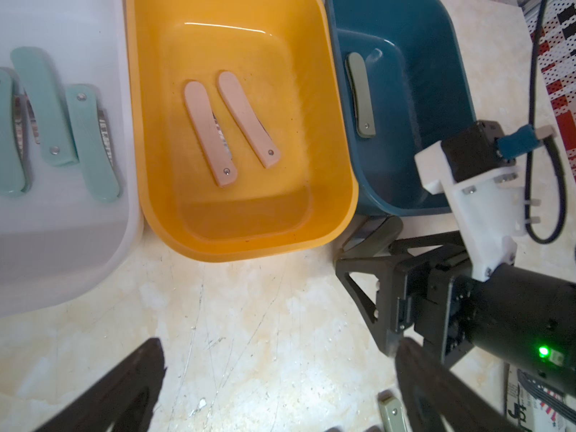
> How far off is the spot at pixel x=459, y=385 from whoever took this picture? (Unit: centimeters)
7.1
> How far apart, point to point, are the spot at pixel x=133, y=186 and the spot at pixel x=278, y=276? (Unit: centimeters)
14.5
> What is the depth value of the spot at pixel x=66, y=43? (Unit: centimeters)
20.2
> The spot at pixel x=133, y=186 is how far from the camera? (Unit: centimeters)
14.8
